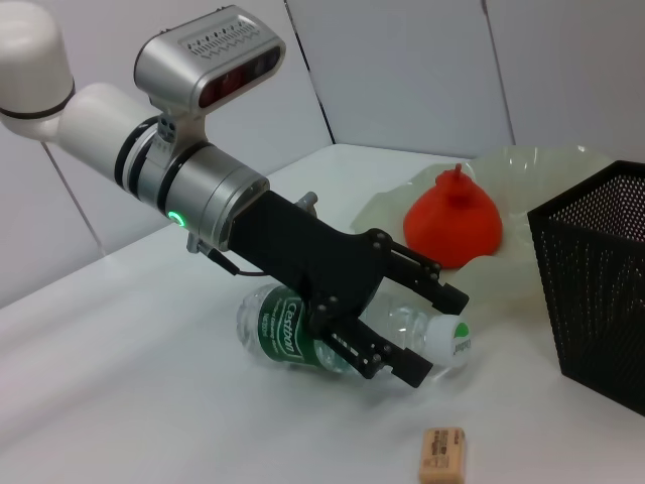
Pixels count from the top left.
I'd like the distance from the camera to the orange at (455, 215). 50.6 centimeters.
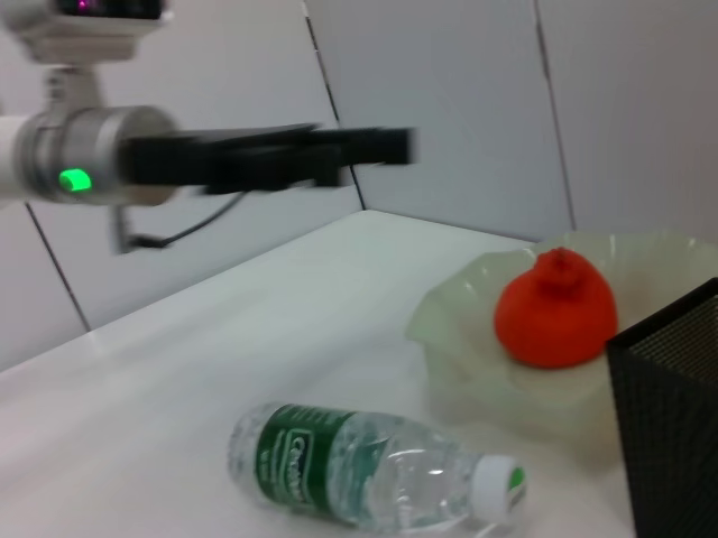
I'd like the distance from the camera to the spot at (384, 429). 37.3 centimeters.
